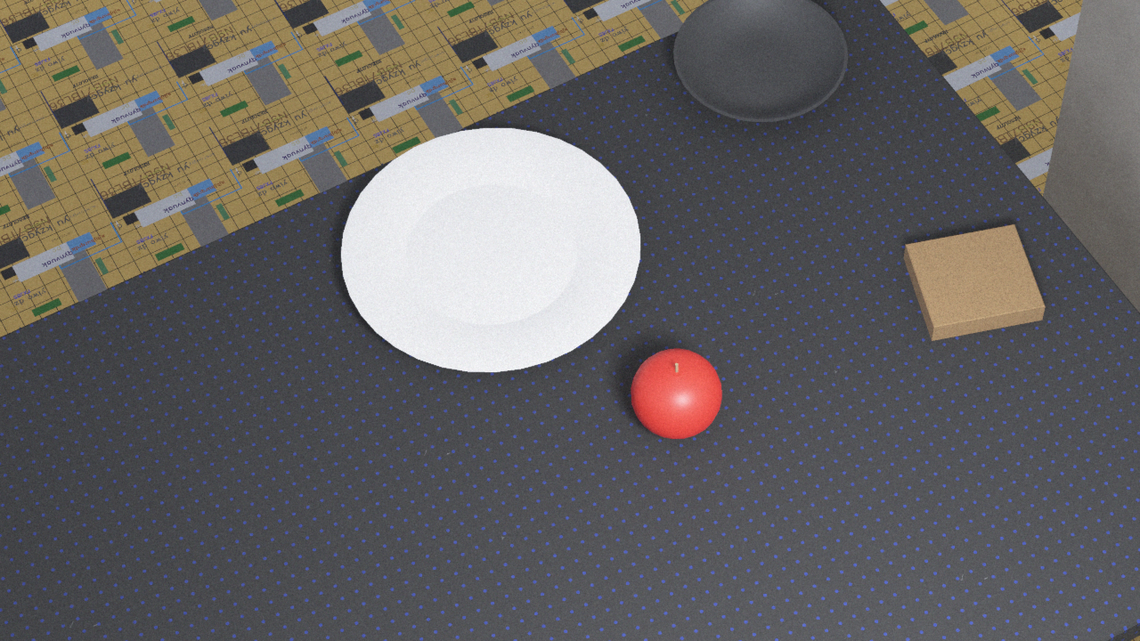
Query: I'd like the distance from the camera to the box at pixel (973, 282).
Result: approximately 2.17 m
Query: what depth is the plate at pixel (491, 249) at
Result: approximately 2.22 m
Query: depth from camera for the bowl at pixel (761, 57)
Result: approximately 2.33 m
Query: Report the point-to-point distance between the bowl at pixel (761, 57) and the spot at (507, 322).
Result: approximately 0.36 m
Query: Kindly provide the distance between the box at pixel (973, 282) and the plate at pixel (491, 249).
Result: approximately 0.41 m
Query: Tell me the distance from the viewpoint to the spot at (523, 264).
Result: approximately 2.22 m
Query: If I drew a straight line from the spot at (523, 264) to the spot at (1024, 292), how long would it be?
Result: approximately 0.42 m
